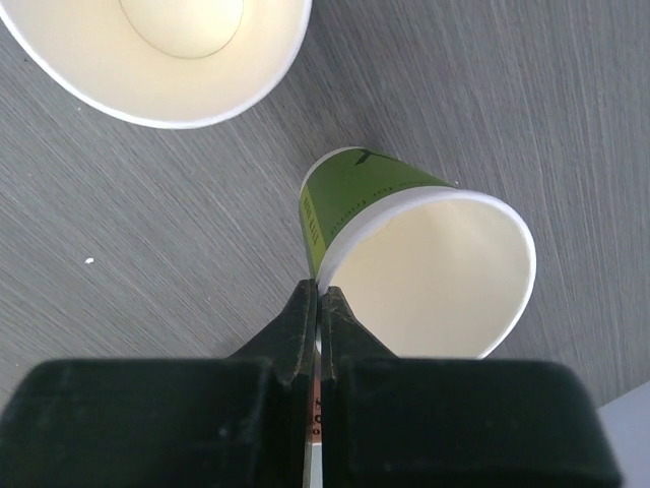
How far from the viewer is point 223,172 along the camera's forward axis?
250 mm

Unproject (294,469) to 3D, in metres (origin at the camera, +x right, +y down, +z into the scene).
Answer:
(-0.006, 0.039, 0.068)

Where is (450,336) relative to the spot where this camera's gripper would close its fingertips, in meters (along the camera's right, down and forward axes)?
(0.057, 0.022, 0.024)

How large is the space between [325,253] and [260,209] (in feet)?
0.46

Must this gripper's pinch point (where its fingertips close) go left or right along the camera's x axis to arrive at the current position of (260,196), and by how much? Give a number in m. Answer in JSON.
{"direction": "left", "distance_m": 0.041}

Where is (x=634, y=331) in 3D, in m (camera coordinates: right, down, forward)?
(0.353, 0.101, 0.451)

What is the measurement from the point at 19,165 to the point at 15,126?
2.2 centimetres

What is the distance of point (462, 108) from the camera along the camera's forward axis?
0.881 feet

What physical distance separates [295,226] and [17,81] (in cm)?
17.3

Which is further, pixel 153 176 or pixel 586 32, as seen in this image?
pixel 586 32

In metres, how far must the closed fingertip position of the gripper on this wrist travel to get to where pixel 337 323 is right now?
0.05

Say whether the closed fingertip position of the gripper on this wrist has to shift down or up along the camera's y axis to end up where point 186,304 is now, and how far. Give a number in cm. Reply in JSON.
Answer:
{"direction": "down", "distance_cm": 2.6}

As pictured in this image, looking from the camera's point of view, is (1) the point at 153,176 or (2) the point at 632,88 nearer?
(1) the point at 153,176

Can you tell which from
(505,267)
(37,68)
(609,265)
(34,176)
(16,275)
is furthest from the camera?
(609,265)

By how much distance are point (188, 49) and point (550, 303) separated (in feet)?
1.26

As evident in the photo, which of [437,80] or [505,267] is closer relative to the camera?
[505,267]

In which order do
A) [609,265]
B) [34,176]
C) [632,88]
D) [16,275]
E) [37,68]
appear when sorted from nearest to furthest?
[37,68] < [34,176] < [16,275] < [632,88] < [609,265]

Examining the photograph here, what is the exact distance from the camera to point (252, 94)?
131 millimetres

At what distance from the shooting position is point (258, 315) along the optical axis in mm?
311

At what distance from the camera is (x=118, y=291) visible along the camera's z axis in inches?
10.69

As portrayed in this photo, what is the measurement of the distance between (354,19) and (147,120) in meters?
0.15

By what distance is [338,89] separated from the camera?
24.3cm

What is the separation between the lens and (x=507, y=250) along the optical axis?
15.6cm

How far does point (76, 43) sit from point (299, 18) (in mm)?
67

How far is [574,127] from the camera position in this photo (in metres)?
0.30

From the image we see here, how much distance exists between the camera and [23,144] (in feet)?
0.71

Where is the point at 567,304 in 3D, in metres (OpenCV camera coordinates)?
(0.243, 0.061, 0.398)
